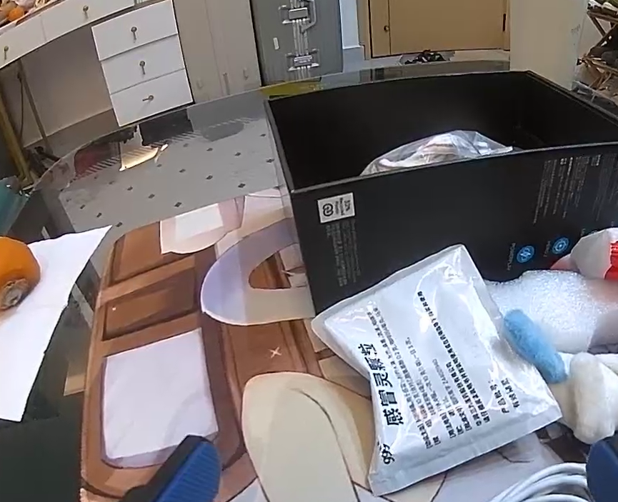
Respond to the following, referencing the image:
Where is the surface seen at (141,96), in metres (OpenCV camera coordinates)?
(-0.729, -0.661, 1.694)

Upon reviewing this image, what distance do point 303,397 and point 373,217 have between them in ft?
0.252

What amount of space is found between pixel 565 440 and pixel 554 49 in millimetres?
398

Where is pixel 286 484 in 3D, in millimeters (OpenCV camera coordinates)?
(-11, 82, 142)

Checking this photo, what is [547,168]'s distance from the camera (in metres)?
0.162

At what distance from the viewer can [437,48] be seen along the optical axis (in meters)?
2.270

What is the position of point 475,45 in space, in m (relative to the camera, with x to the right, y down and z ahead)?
(0.910, -1.259, 2.279)

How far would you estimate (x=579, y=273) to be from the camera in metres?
0.170

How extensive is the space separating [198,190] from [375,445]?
25.5cm

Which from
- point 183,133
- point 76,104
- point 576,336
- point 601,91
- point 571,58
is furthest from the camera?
point 76,104

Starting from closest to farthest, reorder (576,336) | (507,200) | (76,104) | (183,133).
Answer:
(576,336)
(507,200)
(183,133)
(76,104)

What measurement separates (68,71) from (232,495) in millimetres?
2379

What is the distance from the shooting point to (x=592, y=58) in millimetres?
1446

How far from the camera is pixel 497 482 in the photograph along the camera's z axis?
0.127m

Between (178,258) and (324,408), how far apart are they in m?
0.144

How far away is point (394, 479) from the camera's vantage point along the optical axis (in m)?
0.131

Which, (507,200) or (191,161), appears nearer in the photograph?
(507,200)

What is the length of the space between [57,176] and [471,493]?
52.7cm

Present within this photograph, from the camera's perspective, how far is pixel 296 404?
0.169 m

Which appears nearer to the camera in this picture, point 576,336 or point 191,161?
point 576,336

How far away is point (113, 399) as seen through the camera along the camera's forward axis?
0.187 meters

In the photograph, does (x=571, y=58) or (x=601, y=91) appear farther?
(x=601, y=91)

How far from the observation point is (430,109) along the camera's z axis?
260mm
